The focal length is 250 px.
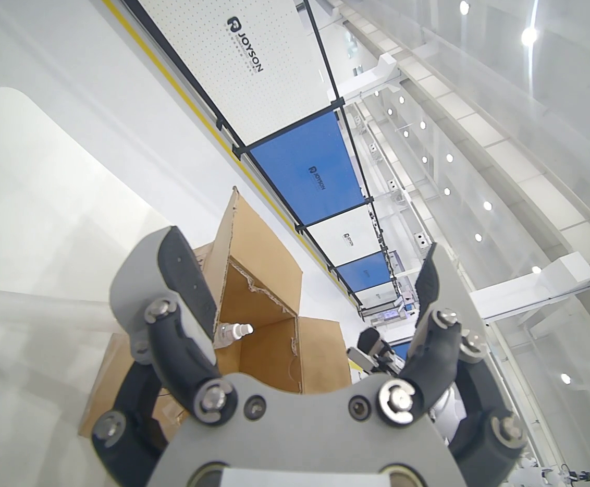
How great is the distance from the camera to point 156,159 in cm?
148.1

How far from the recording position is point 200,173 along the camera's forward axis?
6.040ft

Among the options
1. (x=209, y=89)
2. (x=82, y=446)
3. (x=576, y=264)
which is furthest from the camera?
(x=576, y=264)

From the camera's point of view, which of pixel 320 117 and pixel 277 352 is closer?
pixel 277 352

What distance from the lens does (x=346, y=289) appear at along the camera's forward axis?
16.209ft

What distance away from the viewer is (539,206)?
13.799ft

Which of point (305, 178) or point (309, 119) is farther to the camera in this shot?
point (305, 178)

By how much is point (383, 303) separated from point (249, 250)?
5567mm

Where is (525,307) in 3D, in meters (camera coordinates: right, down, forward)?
(4.212, 1.189, 4.218)

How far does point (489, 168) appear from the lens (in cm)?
519.3

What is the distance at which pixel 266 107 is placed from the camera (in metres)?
2.138

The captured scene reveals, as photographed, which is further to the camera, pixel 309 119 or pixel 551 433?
pixel 551 433

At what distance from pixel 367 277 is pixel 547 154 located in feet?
13.789

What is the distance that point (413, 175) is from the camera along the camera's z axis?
24.114 feet

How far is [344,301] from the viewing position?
4.591 meters

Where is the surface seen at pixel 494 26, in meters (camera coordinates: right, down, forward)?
(3.780, -4.127, 3.989)

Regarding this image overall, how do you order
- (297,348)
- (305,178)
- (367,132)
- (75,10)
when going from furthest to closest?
(367,132) → (305,178) → (75,10) → (297,348)

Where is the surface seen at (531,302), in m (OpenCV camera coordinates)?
(4.297, 1.093, 4.155)

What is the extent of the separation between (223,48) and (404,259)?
6.402 metres

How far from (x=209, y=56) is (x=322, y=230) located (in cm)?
238.0

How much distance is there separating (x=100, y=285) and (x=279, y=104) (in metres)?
2.179

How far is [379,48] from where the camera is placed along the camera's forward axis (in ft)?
21.383

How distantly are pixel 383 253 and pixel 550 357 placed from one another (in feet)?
16.227
